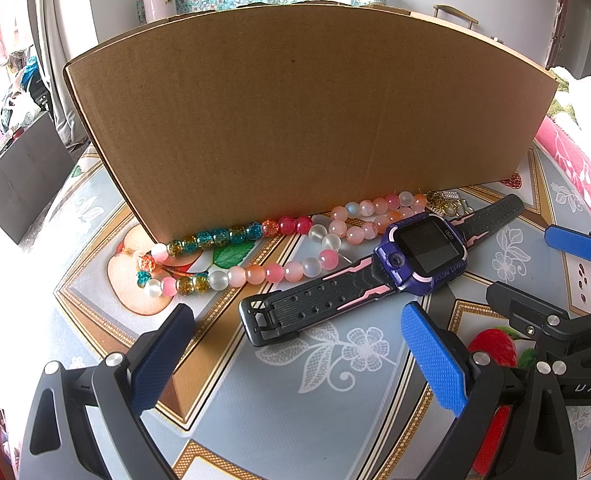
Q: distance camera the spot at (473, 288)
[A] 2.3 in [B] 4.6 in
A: B
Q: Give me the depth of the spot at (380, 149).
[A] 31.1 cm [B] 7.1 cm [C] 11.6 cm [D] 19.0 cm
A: C
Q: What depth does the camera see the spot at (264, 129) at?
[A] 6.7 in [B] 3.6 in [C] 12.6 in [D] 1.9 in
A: B
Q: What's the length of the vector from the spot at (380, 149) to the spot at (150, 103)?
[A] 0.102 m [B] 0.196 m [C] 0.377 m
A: A
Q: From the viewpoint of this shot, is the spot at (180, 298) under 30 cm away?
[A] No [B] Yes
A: B
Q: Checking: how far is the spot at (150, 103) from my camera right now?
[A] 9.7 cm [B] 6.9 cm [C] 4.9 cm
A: B
